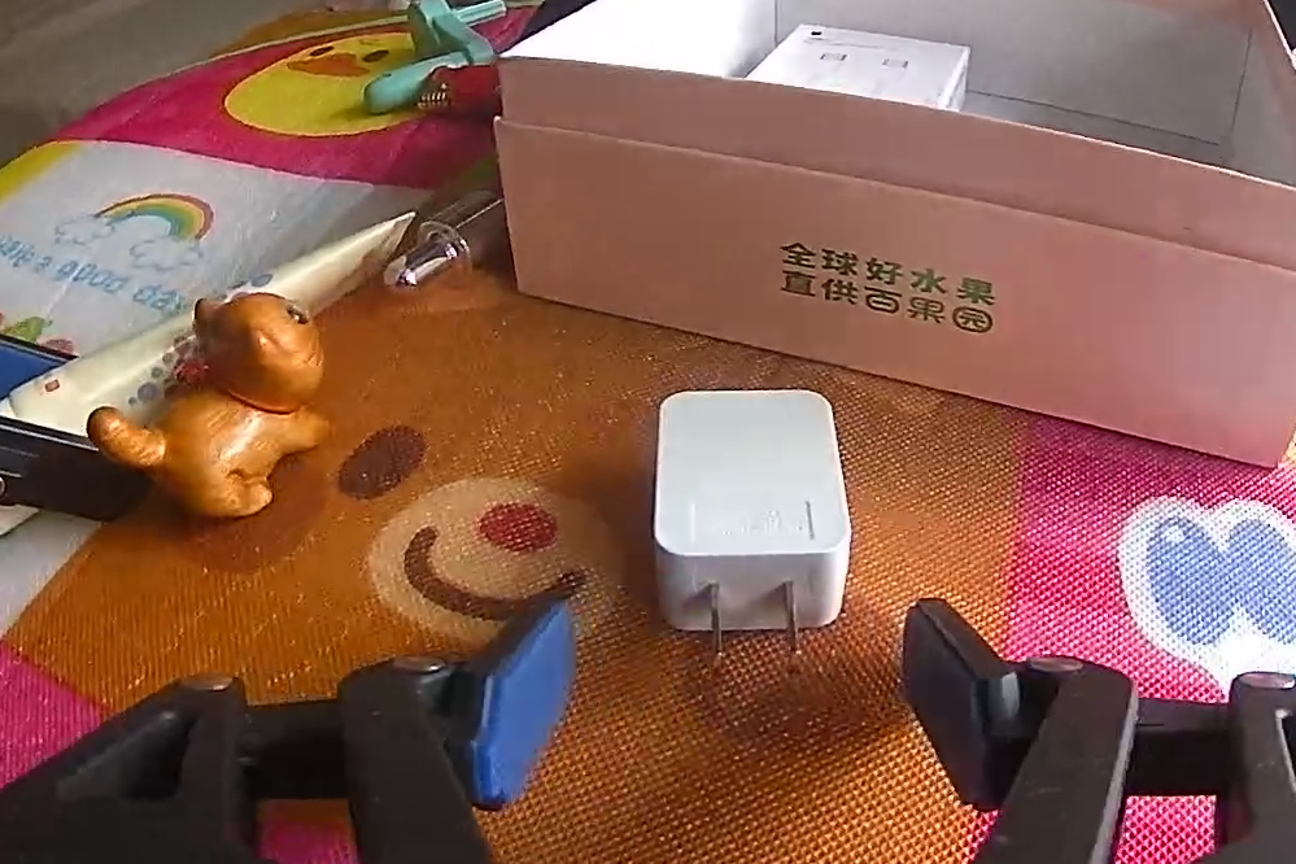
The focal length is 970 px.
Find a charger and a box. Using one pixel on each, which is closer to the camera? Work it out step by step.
Charger: at (750, 509), depth ≈ 16.7 cm
Box: at (915, 282), depth ≈ 20.8 cm
Comparison: 16.7 < 20.8
Closer to the camera: charger
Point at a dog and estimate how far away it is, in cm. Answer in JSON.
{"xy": [235, 411], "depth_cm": 18.2}
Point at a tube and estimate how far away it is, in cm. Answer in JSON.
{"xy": [164, 352], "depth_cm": 19.9}
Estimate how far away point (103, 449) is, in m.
0.162
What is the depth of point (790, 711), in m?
0.158
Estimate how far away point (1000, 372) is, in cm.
21.4
